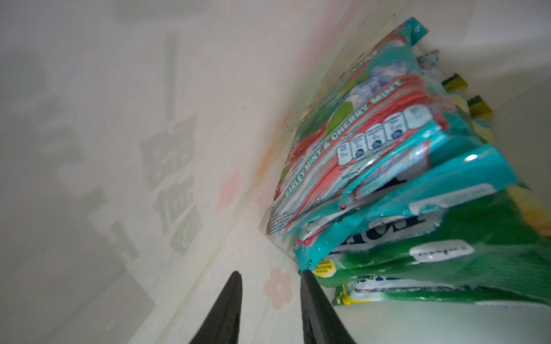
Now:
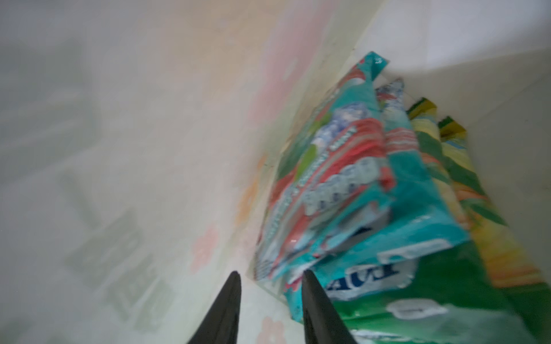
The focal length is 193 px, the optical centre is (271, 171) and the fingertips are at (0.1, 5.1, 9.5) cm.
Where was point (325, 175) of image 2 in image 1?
[365, 125]
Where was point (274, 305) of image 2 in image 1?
[282, 259]
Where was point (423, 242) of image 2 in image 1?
[464, 189]
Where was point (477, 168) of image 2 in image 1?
[501, 146]
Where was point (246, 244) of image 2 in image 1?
[260, 200]
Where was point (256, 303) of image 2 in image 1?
[266, 254]
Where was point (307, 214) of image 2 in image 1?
[340, 163]
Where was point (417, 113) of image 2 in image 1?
[448, 88]
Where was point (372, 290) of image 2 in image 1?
[391, 240]
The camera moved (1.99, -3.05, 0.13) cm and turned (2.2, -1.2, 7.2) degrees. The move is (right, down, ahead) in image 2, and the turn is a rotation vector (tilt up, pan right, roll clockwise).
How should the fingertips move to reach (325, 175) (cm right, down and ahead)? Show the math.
Match in image 1: (365, 125)
Lens distortion: small
Corrected for the turn = (365, 125) rotated by (-2.2, 1.2, -7.2) degrees = (363, 121)
Shift in y = 121 - 175 = -54 px
Pixels from centre = 121 - 171 = -50 px
Depth = (focal length * move down - pixels from centre * move ahead) / shift = (193 * (-3.05) - (-50) * 0.13) / (-54) = (-588.65 - (-6.5)) / (-54) = -582.15 / (-54) = 10.8 cm
Right of the camera = (x - centre x) * depth / focal length = (325 - 271) * 10.8 / 193 = 3.0 cm
Down from the camera = (y - centre y) * depth / focal length = (175 - 171) * 10.8 / 193 = 0.2 cm
From the fingertips = (right, down, depth) - fingertips = (3.0, 0.2, 10.8) - (0.1, 5.1, 9.5) = (2.9, -4.9, 1.3) cm
Would closing now pinch that exact spot? no
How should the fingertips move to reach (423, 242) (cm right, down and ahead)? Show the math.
Match in image 1: (464, 189)
Lens distortion: small
Corrected for the turn = (464, 189) rotated by (-2.2, 1.2, -7.2) degrees = (474, 172)
Shift in y = 172 - 242 = -70 px
Pixels from centre = 172 - 171 = 1 px
Depth = (focal length * move down - pixels from centre * move ahead) / shift = (193 * (-3.05) - 1 * 0.13) / (-70) = (-588.65 - 0.13) / (-70) = -588.78 / (-70) = 8.4 cm
Right of the camera ~ 6.6 cm
Down from the camera ~ 2.9 cm
From the fingertips = (right, down, depth) - fingertips = (6.6, 2.9, 8.4) - (0.1, 5.1, 9.5) = (6.5, -2.2, -1.1) cm
Would closing now pinch that exact spot? no
